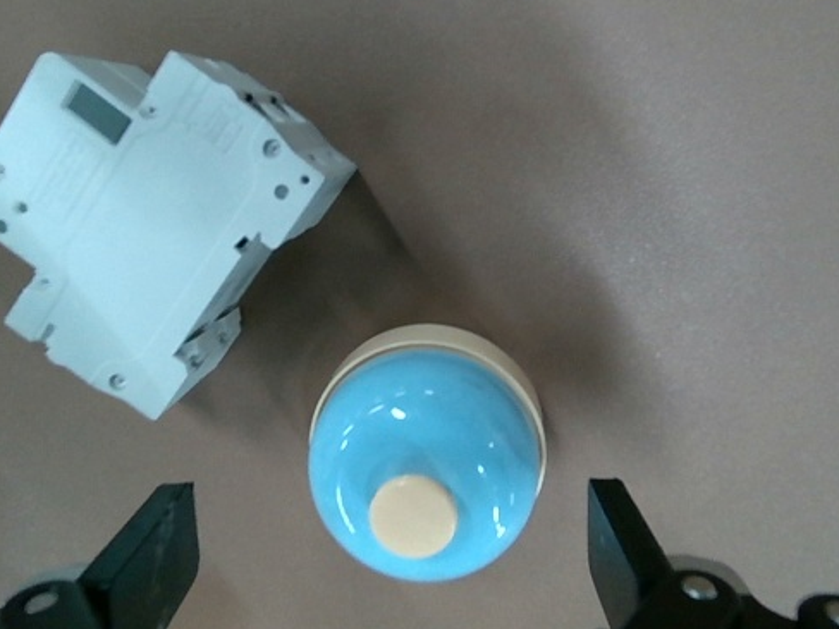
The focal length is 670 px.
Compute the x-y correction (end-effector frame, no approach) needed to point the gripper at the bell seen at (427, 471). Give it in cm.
right 1 cm, then up 1 cm
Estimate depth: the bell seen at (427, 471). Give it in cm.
about 15 cm
